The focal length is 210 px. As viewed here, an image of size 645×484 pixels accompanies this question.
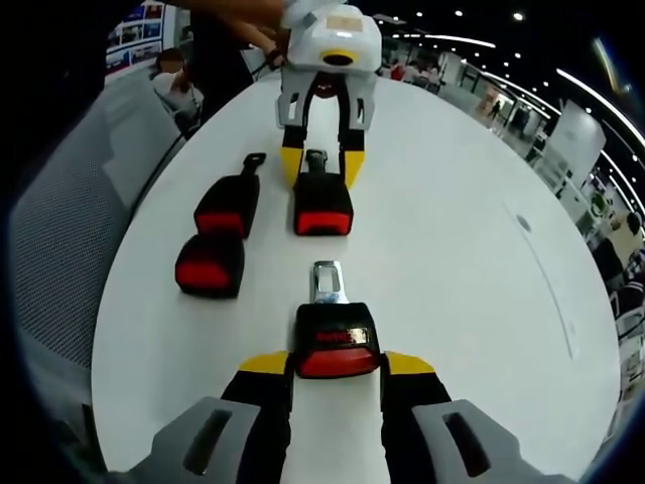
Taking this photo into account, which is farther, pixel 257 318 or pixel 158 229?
pixel 158 229

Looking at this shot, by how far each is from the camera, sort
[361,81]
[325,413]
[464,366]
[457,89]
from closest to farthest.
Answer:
1. [325,413]
2. [464,366]
3. [361,81]
4. [457,89]

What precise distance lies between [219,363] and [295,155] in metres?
0.20

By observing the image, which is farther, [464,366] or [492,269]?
[492,269]

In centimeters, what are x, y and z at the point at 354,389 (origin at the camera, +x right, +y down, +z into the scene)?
(1.7, 9.6, 12.4)

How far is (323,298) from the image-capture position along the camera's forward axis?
0.15m

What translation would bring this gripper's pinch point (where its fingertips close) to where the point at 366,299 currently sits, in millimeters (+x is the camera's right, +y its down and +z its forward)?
(26, -22, 41)

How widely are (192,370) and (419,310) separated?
0.19 metres

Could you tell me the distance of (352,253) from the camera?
19.2cm

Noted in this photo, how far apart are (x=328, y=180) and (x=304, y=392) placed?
0.603ft

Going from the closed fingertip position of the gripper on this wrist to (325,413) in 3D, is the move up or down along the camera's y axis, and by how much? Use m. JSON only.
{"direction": "down", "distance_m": 0.047}

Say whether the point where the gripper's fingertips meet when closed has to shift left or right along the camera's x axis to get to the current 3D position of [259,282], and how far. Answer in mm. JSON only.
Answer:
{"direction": "left", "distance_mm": 60}

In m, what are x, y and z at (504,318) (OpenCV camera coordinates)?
(0.188, 0.073, 0.164)

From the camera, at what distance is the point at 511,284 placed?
0.627ft

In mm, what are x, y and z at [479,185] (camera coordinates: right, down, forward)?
(284, -124, 320)

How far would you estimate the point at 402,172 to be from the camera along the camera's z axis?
11.37 inches

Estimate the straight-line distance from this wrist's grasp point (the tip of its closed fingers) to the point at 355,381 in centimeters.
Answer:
3.3

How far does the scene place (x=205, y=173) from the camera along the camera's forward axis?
0.802 feet

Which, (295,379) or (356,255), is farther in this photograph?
(356,255)

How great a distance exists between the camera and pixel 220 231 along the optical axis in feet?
0.53

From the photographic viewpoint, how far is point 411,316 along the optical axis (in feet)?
0.53

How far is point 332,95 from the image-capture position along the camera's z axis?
20.6 cm

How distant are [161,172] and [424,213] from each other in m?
0.40

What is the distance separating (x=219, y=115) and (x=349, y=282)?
0.50 m

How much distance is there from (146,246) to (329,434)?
24.2cm

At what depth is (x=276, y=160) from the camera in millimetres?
271

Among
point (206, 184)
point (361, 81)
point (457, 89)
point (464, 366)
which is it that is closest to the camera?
point (464, 366)
